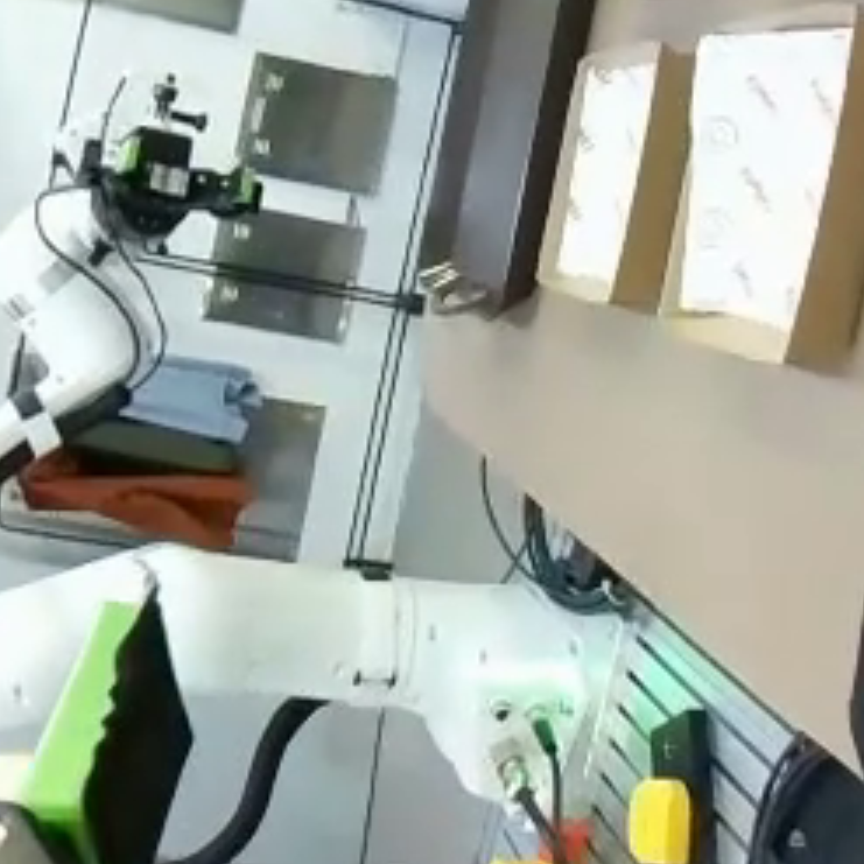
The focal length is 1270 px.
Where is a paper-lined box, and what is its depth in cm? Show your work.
Position in the image: (799, 96)
Edge pixels: (760, 357), (806, 13)
Size in pixels = √((806 - 760)² + (357 - 13)²) = 347 px
Real size ≈ 14.4 cm
Distance = focal length · real size / size in pixels = 1270 · 14.4 / 347 = 52.7 cm
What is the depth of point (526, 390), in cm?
85.5
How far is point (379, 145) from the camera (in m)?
4.227
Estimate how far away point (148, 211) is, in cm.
102.4
